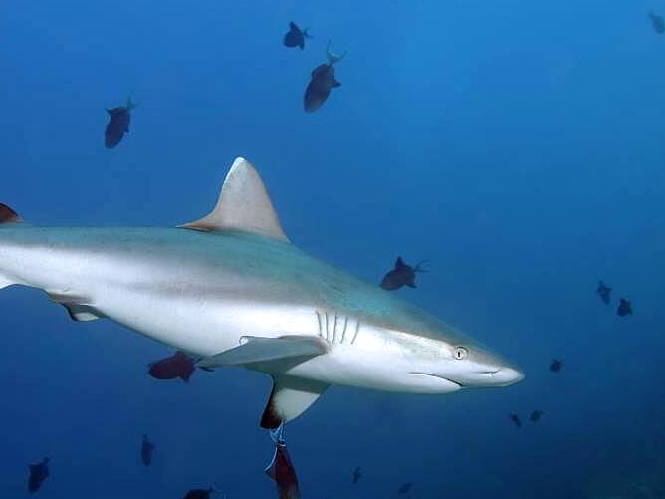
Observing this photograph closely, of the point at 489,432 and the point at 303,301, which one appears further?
the point at 489,432

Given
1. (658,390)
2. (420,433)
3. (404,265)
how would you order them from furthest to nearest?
(420,433), (658,390), (404,265)

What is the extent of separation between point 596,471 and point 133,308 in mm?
27792

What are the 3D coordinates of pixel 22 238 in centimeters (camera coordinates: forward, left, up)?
(357, 204, 7)

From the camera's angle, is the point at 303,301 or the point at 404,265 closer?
the point at 303,301

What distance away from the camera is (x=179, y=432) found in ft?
191

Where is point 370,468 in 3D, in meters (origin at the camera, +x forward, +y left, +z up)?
(47.10, -3.07, -17.99)

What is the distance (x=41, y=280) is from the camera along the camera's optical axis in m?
3.57

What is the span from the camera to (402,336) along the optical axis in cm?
312

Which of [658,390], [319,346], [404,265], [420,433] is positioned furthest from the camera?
[420,433]

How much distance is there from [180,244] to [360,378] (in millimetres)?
1403

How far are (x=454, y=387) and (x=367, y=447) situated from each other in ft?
174

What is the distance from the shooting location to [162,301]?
3.40 meters

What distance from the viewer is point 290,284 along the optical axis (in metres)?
3.38

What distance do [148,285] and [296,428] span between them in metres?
56.1

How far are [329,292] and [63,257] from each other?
1.71 meters

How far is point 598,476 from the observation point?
82.7ft

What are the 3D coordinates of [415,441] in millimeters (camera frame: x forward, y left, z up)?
(52019, -7342, -17272)

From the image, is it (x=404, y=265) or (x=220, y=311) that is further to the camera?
(x=404, y=265)

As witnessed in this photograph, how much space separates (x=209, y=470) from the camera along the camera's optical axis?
5485 centimetres

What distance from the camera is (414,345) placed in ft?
10.2

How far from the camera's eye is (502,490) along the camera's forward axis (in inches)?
1130

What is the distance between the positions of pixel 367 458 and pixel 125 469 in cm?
3500
